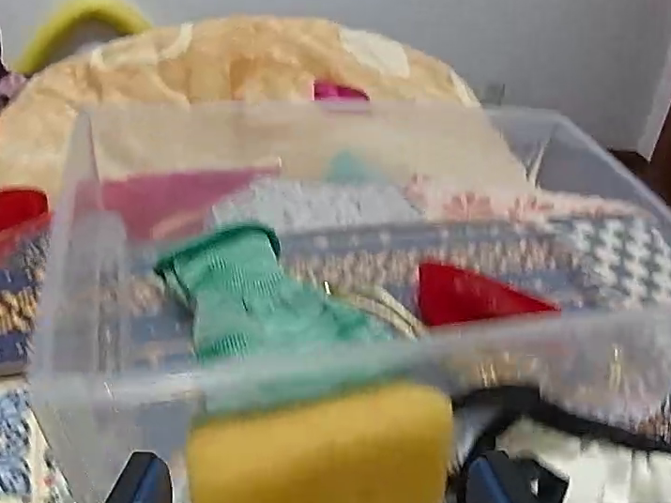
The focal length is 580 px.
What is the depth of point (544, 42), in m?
1.721
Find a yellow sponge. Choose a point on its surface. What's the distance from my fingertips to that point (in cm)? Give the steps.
Where the fingertips would meet: pixel (321, 466), depth ≈ 13.1 cm
Yellow sponge: pixel (318, 479), depth ≈ 12.7 cm
Ahead = object depth - fingertip depth = 12.7 - 13.1 = -0.4 cm
Right of the fingertips ≈ -0.1 cm
Down from the fingertips ≈ 0.2 cm
Total distance = √(ahead² + right² + down²) = √((-0.4)² + (-0.1)² + 0.2²) = 0.5 cm
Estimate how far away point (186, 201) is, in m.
0.274
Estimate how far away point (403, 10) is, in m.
1.525
